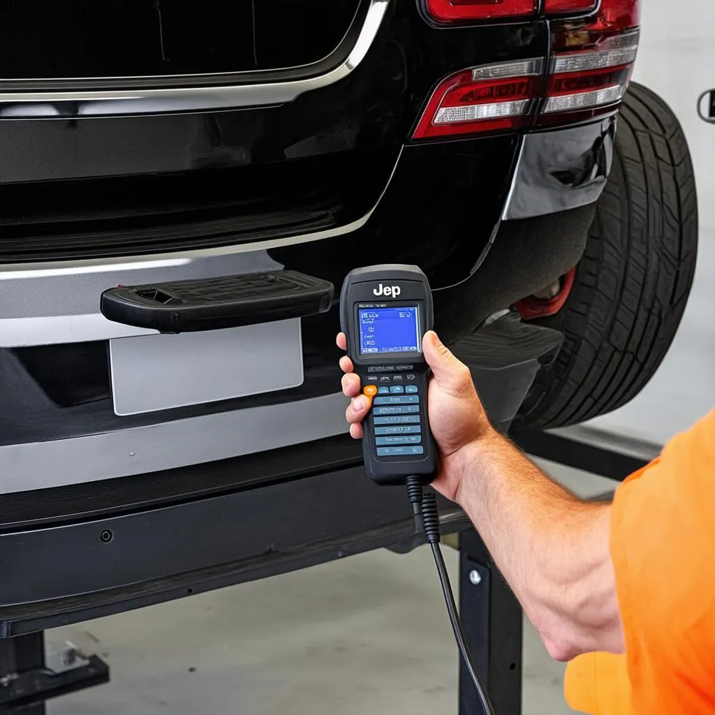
The depth of the silver license plate near (204, 366) is two hundred seventy-two centimetres.
From where the picture was taken, the black plastic trim near (218, 302) is about two hundred sixty-three centimetres away.
Seen from the camera, the black car tire near (625, 274) lies at a depth of three hundred sixty-two centimetres.
The picture puts the point at (651, 588) at a depth of one hundred ninety-six centimetres.
Comparing the point at (85, 155) and the point at (644, 258), the more distant object is the point at (644, 258).
